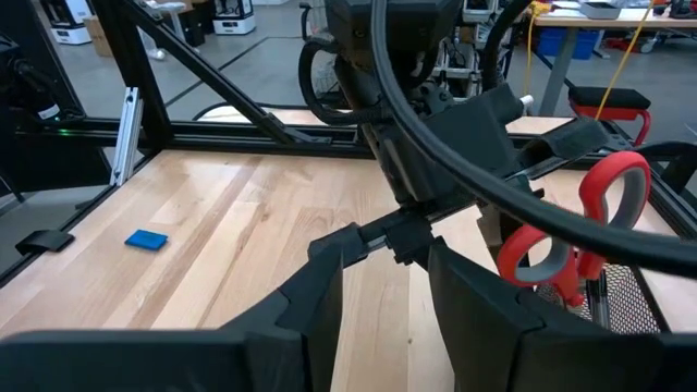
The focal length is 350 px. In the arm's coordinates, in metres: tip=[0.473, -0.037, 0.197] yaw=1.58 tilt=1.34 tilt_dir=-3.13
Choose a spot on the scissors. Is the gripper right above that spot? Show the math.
Scissors: at (552, 266)
Where the gripper would land: below the image
Gap right in the image ≈ 0.094 m
Gap up in the image ≈ 0.053 m
Image right, in the arm's axes = (cos(yaw), sin(yaw)) = (cos(1.58), sin(1.58)) = (-0.009, 1.000)
Image up, in the arm's axes = (-sin(yaw), cos(yaw)) = (-1.000, -0.009)
Move = gap right · image right + gap up · image up = 0.094 · (-0.009, 1.000) + 0.053 · (-1.000, -0.009) = (-0.054, 0.094) m
Goal = tip + move = (0.473, -0.037) + (-0.054, 0.094) = (0.419, 0.057) m
Distance to move = √((-0.054)² + 0.094²) = 0.108 m
Lined up (within 0.02 m)? 0.108 ≥ 0.02, so no
